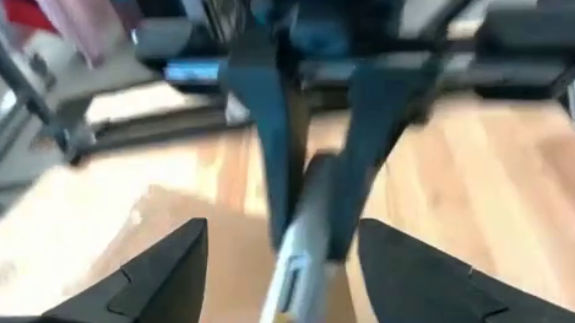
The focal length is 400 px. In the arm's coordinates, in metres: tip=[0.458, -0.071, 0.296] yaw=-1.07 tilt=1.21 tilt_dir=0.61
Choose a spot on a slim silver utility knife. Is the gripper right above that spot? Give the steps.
Slim silver utility knife: pixel (299, 264)
Going straight down, the gripper lands at: (310, 300)
Gap right in the image ≈ -0.001 m
Gap up in the image ≈ 0.014 m
Image right, in the arm's axes = (cos(yaw), sin(yaw)) = (cos(-1.07), sin(-1.07)) = (0.480, -0.877)
Image up, in the arm's axes = (-sin(yaw), cos(yaw)) = (0.877, 0.480)
Move = gap right * image right + gap up * image up = -0.001 * (0.480, -0.877) + 0.014 * (0.877, 0.480) = (0.012, 0.008) m
Target = tip + move = (0.458, -0.071) + (0.012, 0.008) = (0.470, -0.063) m
Distance to move = sqrt(0.012^2 + 0.008^2) = 0.014 m
Lined up (within 0.02 m)? 0.014 < 0.02, so yes
